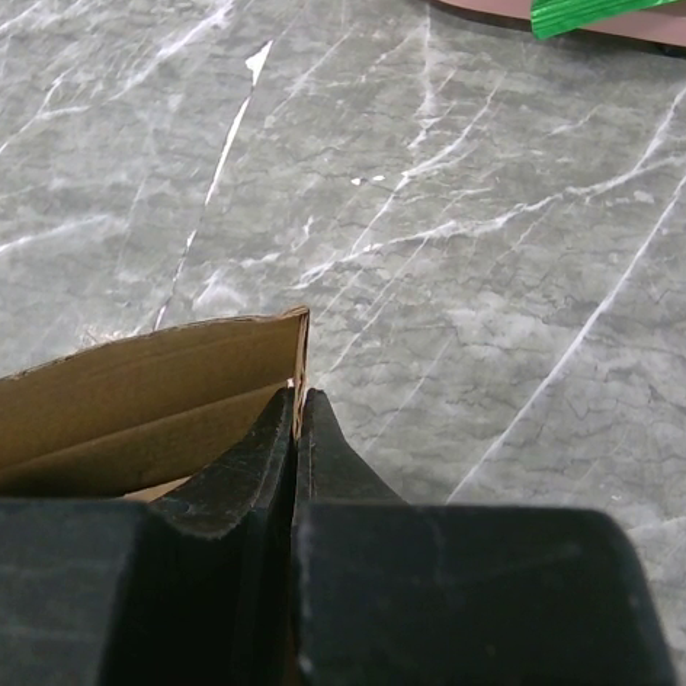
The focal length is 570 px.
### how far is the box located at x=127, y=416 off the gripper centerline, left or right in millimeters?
left: 49 mm

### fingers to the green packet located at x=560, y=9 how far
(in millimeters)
212 mm

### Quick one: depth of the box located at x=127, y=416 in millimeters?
160 mm

